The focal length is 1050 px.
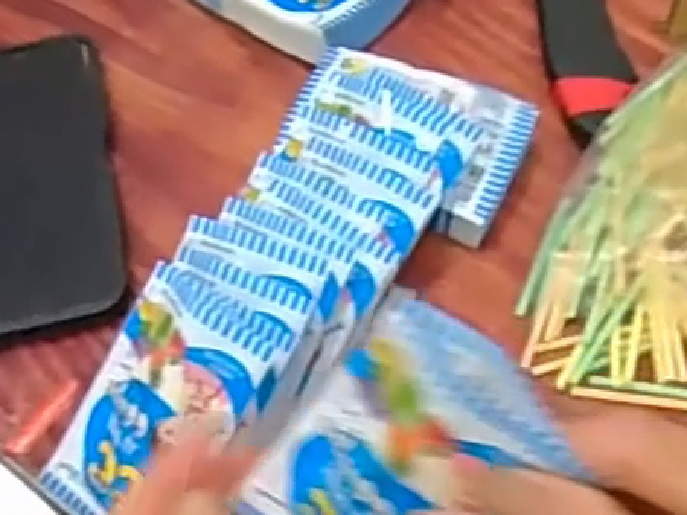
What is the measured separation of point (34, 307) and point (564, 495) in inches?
11.07

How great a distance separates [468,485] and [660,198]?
0.790ft

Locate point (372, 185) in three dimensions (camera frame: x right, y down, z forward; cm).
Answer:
(1.2, -3.0, 44.1)

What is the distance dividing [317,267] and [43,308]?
0.413ft

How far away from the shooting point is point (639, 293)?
445mm

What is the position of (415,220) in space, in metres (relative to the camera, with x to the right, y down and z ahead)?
(0.030, -0.016, 0.436)

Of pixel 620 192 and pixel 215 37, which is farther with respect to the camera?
pixel 215 37

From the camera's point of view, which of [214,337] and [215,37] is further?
[215,37]

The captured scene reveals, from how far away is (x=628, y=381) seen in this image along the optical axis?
42.5cm

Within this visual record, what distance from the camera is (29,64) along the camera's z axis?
0.522 meters

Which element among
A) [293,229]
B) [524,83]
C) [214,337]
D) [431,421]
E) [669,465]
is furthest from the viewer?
[524,83]

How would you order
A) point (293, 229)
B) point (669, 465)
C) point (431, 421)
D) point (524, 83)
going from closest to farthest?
1. point (669, 465)
2. point (431, 421)
3. point (293, 229)
4. point (524, 83)

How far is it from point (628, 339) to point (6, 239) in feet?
0.897

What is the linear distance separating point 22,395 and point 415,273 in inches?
6.94

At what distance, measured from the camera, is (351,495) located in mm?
279

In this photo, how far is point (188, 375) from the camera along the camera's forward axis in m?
0.384

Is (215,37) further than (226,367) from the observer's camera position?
Yes

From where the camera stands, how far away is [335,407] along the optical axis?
277 millimetres

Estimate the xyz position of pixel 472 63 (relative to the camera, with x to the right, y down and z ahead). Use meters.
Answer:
(0.066, -0.099, 0.537)

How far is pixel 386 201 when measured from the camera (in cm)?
43.8

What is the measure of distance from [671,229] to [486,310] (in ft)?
0.283

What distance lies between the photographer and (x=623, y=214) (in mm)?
459

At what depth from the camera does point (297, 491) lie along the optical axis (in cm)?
29.8
